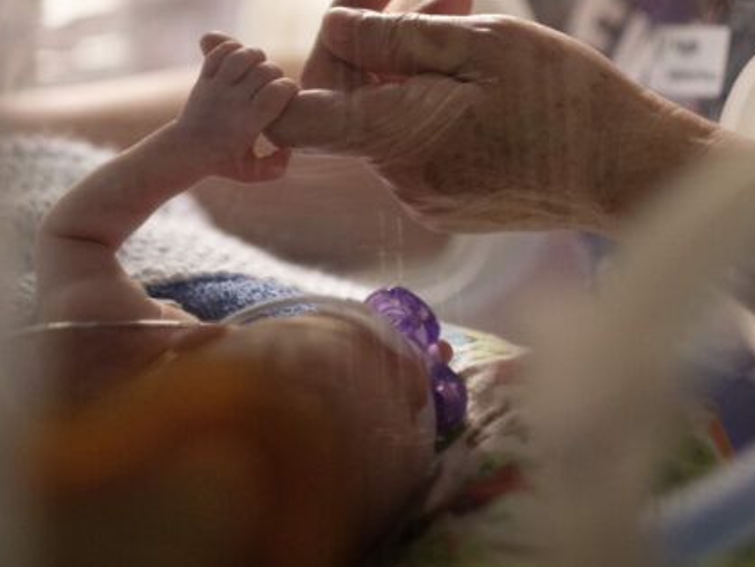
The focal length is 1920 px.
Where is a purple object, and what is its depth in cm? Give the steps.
Pixel: (427, 343)
Edges: (392, 288), (461, 419)
Span in the image = sqrt((461 - 392)^2 + (419 - 288)^2) = 148 px
True span: about 4.8 cm
Distance = focal length * true span / span in the image = 1920 * 4.8 / 148 = 62.3 cm
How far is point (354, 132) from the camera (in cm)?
62.5
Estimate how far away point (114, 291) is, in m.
0.61
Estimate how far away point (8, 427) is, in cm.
52.8
